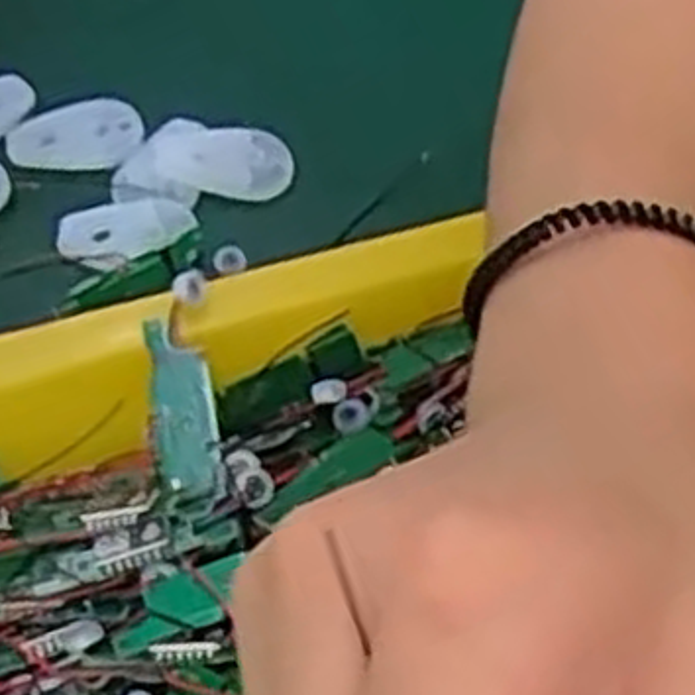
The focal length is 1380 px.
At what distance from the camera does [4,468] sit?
0.31 meters

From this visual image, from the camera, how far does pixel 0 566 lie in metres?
0.29

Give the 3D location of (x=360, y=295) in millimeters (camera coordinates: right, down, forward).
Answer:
(3, -12, 324)

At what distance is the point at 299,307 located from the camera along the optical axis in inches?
12.66

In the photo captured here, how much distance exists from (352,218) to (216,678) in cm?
15.5

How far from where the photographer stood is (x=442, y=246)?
12.87 inches

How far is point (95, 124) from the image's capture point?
392 millimetres

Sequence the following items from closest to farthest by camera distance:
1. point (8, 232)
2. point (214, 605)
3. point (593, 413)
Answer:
point (593, 413) < point (214, 605) < point (8, 232)

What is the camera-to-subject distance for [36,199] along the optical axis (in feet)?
1.24

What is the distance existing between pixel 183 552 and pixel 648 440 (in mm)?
112

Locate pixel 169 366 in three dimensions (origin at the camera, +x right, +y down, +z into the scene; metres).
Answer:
(-0.039, 0.004, 0.309)

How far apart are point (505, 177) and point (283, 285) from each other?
2.26 inches

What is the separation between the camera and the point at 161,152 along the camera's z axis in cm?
38.2

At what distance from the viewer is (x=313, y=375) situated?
319 mm

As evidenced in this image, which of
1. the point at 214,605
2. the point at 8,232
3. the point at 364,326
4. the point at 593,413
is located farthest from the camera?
the point at 8,232

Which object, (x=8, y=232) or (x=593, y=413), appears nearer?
(x=593, y=413)

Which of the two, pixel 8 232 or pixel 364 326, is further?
pixel 8 232

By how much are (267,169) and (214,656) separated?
159 millimetres

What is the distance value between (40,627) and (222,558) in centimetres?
3.9

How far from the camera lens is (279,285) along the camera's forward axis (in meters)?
0.32

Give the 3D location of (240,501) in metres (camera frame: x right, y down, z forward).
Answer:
(-0.022, 0.032, 0.284)
